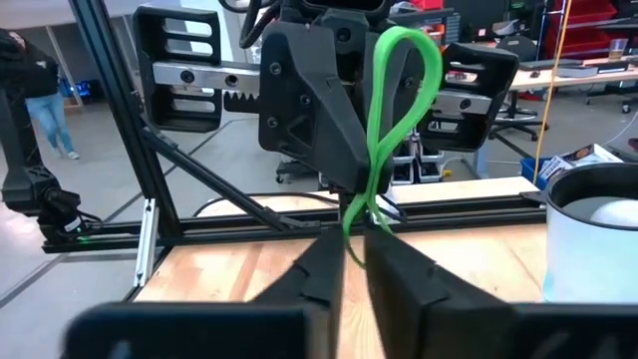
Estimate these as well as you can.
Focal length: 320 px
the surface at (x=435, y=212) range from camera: 61.0 cm
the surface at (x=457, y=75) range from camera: 17.5 cm
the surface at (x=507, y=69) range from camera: 16.4 cm
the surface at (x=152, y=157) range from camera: 56.0 cm
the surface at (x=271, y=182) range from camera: 273.2 cm
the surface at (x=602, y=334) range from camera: 3.5 cm
